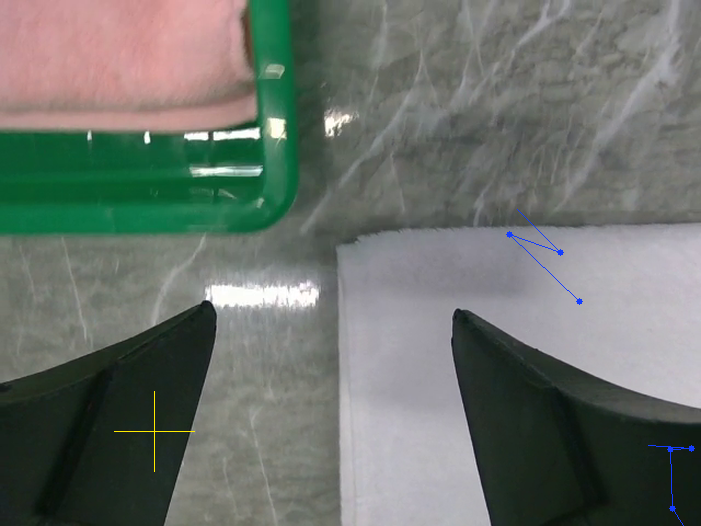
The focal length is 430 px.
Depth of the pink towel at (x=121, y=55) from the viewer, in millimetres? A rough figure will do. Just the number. 161
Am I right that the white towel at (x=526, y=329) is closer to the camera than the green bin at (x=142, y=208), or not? No
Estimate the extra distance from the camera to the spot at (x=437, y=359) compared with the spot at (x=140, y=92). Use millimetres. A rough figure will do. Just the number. 59
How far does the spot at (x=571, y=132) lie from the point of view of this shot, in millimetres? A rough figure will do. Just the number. 193
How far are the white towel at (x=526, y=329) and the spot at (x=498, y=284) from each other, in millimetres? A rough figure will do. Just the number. 28
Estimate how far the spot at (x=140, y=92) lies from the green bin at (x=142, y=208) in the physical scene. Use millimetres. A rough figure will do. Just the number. 54
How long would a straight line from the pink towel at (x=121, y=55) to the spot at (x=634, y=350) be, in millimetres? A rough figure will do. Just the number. 271
